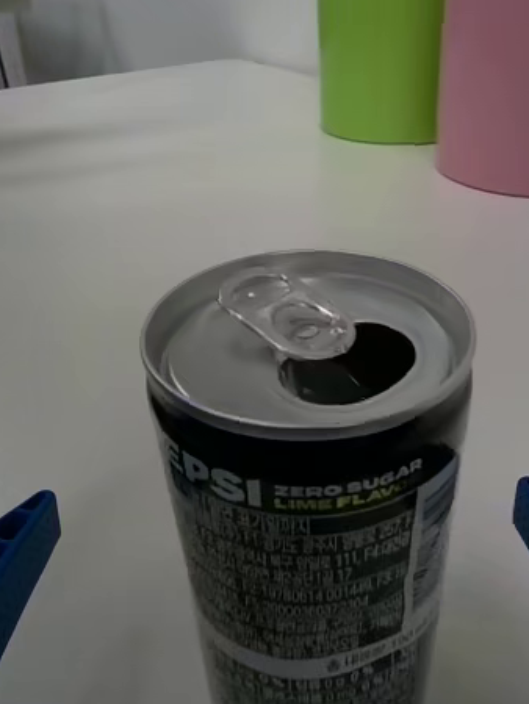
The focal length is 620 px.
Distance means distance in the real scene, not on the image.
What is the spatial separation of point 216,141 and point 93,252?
251mm

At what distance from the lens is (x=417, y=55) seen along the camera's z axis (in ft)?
1.628

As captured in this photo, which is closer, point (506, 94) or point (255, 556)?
point (255, 556)

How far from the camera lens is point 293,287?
108 millimetres

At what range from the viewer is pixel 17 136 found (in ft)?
2.061

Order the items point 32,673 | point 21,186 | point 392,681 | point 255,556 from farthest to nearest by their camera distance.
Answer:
point 21,186 > point 32,673 > point 392,681 > point 255,556

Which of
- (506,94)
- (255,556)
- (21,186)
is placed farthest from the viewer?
(21,186)

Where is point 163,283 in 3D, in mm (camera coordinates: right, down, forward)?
(-55, -37, 337)

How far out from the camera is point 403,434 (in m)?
0.081

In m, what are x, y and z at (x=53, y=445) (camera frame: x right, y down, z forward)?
(-0.078, 0.034, 0.232)

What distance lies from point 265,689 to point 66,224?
1.200ft

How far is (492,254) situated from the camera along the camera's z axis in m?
0.348

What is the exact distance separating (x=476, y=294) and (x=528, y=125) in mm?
164

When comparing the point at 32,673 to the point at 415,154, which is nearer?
the point at 32,673

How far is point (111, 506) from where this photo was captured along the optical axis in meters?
0.205

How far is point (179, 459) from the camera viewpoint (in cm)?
9.1

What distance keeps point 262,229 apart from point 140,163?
19.0 centimetres

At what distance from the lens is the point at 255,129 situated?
2.005 ft

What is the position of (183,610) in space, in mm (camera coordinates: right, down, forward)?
(-22, 71, 172)

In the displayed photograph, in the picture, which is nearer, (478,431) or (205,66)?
(478,431)

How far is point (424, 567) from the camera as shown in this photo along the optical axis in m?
0.101

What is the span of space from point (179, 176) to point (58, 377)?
0.898 ft
